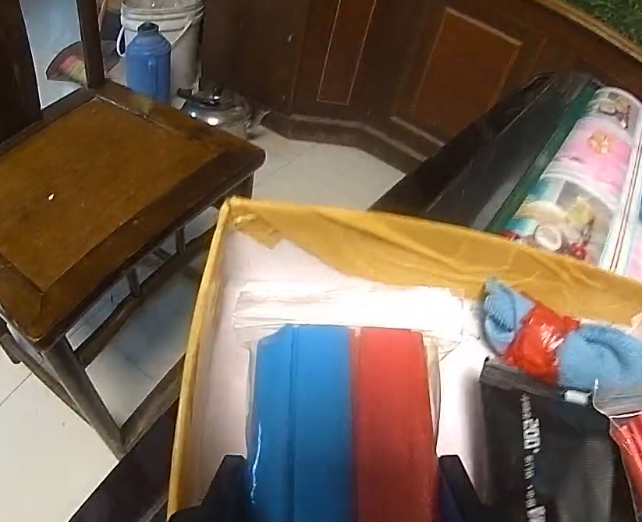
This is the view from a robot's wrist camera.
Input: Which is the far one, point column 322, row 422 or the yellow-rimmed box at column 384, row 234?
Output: the yellow-rimmed box at column 384, row 234
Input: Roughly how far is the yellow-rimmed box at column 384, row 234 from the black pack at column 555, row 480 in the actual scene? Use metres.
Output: 0.109 metres
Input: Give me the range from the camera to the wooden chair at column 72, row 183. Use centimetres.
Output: 62.6 centimetres
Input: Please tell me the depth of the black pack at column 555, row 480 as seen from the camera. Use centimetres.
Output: 13.0 centimetres
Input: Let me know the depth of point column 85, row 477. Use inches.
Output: 30.7 inches
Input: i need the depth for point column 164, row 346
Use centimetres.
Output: 96.9 centimetres
